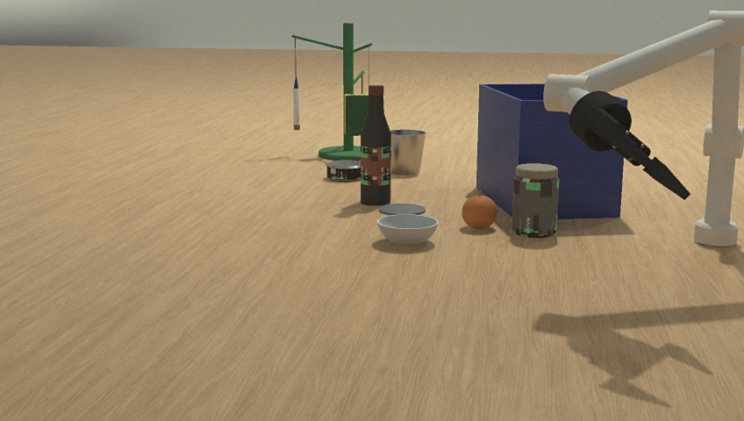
> what is distance between the coaster at (402,209) and the can at (344,171)
A) 0.3 meters B) 0.8 meters C) 0.6 meters D) 0.4 meters
A
> What's the distance to the coaster at (402,209) from the camera position?
A) 4.0 meters B) 8.7 meters C) 1.8 meters D) 0.8 meters
C
> Camera distance of the marker at (296,105)?
A) 2.4 meters B) 1.1 meters
A
> Depth to the bottle at (375,152), please.
A) 0.5 meters B) 1.8 meters C) 1.2 meters D) 0.8 meters
B
> Who is nearer to the camera, the surface at (359,131) or the surface at (160,122)?
A) the surface at (160,122) B) the surface at (359,131)
B
> So how far away from us is the can at (344,171) in this picture?
A) 2.1 meters B) 3.9 meters
A
